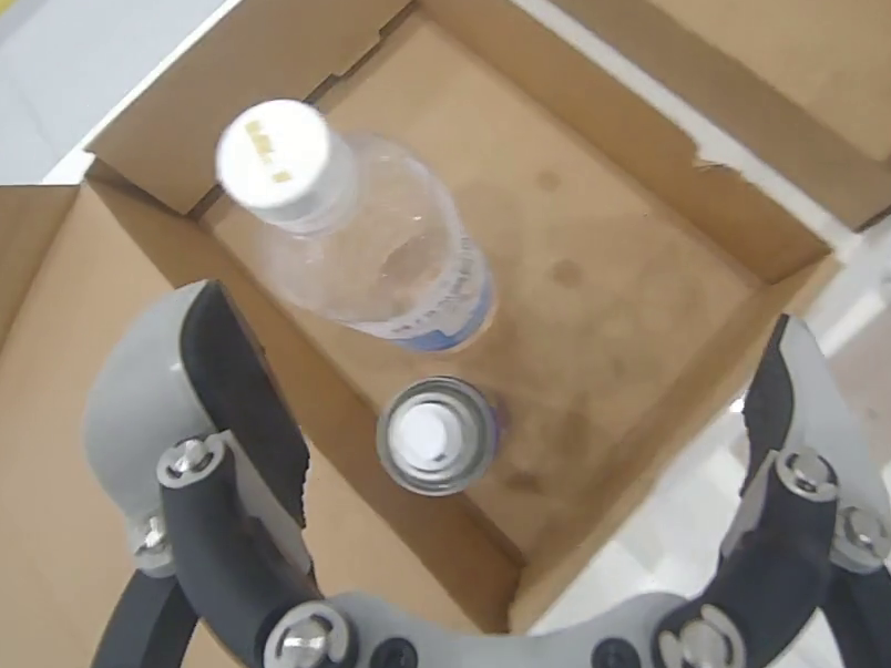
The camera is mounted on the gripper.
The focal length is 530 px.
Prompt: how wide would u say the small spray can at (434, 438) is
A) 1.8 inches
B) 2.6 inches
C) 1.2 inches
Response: A

